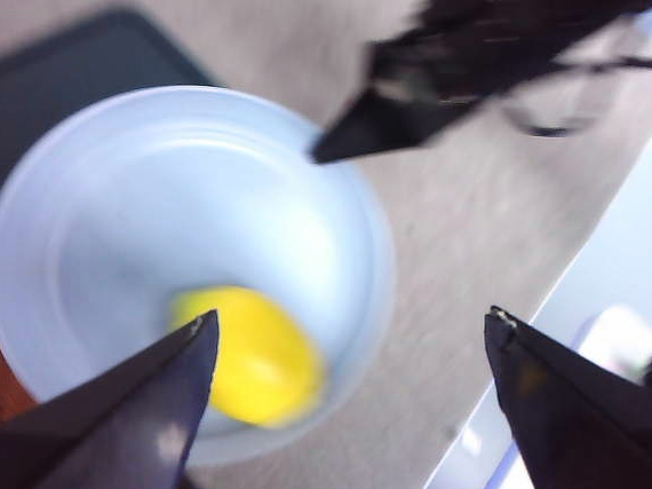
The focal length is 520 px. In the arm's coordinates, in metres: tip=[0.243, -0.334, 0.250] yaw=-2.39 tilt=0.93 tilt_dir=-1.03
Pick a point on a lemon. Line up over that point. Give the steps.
Lemon: at (268, 373)
Where the gripper would land: (250, 452)
Offset right in the picture: about -0.004 m
Offset up in the picture: about 0.025 m
Picture right, in the arm's axes = (cos(yaw), sin(yaw)) = (cos(-2.39), sin(-2.39)) = (-0.731, -0.683)
Picture up, in the arm's axes = (-sin(yaw), cos(yaw)) = (0.683, -0.731)
Move = offset right * picture right + offset up * picture up = -0.004 * (-0.731, -0.683) + 0.025 * (0.683, -0.731) = (0.020, -0.016) m
Target = tip + move = (0.243, -0.334) + (0.020, -0.016) = (0.263, -0.350) m
Distance to move = sqrt(0.020^2 + (-0.016)^2) = 0.026 m
Lined up before moving (within 0.02 m)? 0.026 >= 0.02, so no
